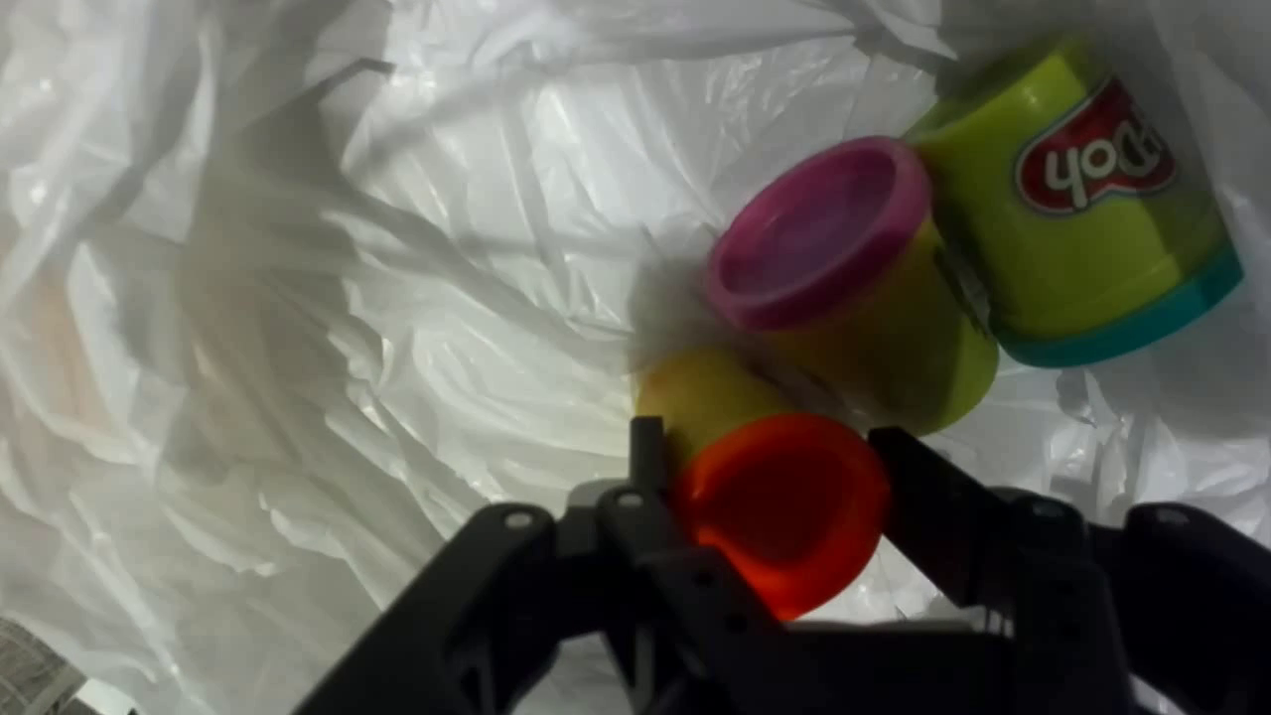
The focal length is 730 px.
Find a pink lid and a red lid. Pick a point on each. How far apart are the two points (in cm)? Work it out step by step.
Pink lid: at (814, 239), depth ≈ 15.9 cm
Red lid: at (782, 493), depth ≈ 14.6 cm
Gap in the image plane ≈ 5.4 cm
Depth gap = 15.9 - 14.6 = 1.3 cm
Straight-line distance = sqrt(gap in the image plane^2 + depth gap^2) = sqrt(5.4^2 + 1.3^2) = 5.6 cm
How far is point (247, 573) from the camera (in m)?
0.162
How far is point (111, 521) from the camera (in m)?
0.149
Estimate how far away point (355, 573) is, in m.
0.185
